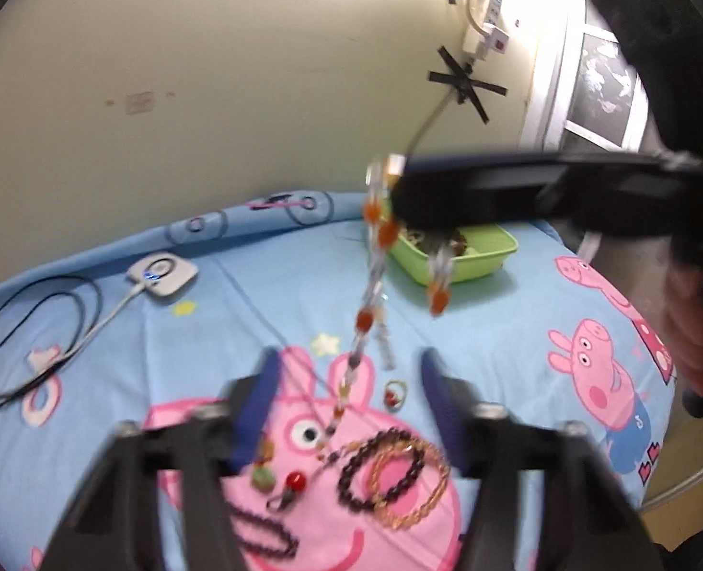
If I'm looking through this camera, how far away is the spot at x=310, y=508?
6.2 inches
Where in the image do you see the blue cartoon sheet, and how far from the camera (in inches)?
x=488, y=346, 11.2 inches
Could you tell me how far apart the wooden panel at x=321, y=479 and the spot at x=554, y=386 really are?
wooden panel not visible
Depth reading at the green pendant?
6.5 inches
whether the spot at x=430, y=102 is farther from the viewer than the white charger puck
yes
